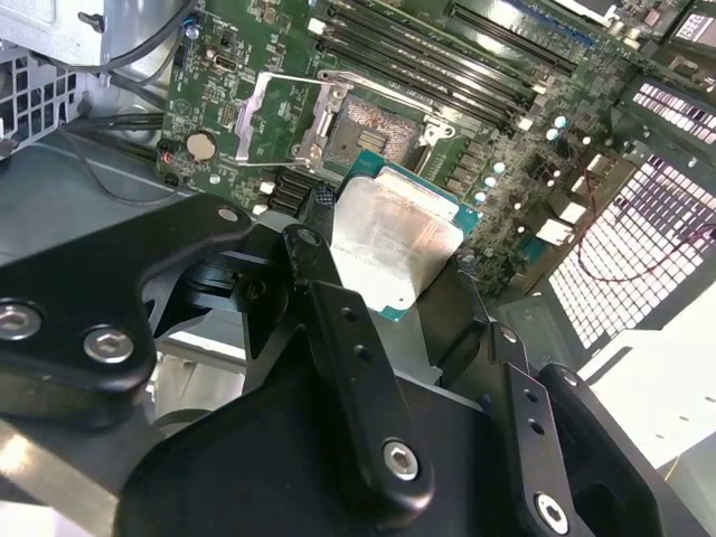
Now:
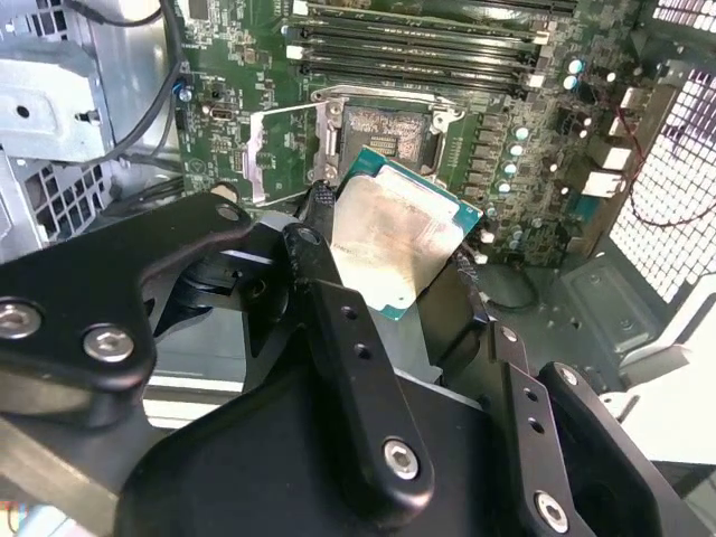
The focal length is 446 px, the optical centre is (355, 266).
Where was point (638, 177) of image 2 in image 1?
[586, 234]
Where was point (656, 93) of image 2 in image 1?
[618, 165]
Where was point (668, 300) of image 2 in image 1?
[587, 346]
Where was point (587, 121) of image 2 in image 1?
[557, 173]
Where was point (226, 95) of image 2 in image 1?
[234, 46]
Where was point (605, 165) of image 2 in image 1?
[562, 215]
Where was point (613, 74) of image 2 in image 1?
[588, 138]
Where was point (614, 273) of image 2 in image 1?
[546, 313]
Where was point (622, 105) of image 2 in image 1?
[589, 168]
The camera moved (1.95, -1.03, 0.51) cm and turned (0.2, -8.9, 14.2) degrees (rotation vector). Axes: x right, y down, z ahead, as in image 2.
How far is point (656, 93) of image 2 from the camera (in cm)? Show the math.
Same point in image 1: (618, 165)
Lens distortion: small
With the camera's turn undone = (618, 165) rotated by (-0.2, 8.9, -14.2) degrees = (682, 79)
Shift in x = 682 - 656 = 26 px
Pixels from centre = 682 - 355 = 327 px
Depth = (focal length * move right - pixels from centre * move ahead) / shift = (446 * 1.95 - 327 * 0.51) / 26 = (869.7 - 166.77) / 26 = 702.93 / 26 = 27.0 cm
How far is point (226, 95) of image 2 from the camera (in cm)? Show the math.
Same point in image 1: (234, 46)
Lens distortion: small
With the camera's turn undone = (234, 46) rotated by (-0.2, 8.9, -14.2) degrees = (258, 83)
Shift in x = 258 - 226 = 32 px
Pixels from centre = 258 - 355 = -97 px
Depth = (focal length * move right - pixels from centre * move ahead) / shift = (446 * 1.95 - (-97) * 0.51) / 32 = (869.7 - (-49.47)) / 32 = 919.17 / 32 = 28.7 cm
